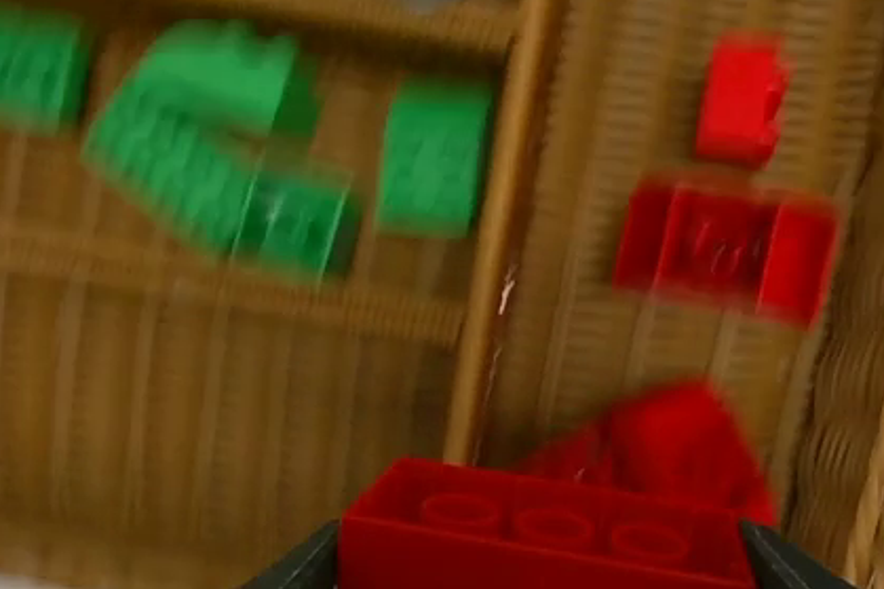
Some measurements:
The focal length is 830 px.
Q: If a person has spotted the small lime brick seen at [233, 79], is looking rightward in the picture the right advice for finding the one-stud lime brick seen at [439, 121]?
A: yes
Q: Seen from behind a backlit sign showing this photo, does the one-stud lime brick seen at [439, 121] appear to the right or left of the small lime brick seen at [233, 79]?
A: left
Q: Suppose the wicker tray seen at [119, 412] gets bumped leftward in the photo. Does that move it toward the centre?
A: no
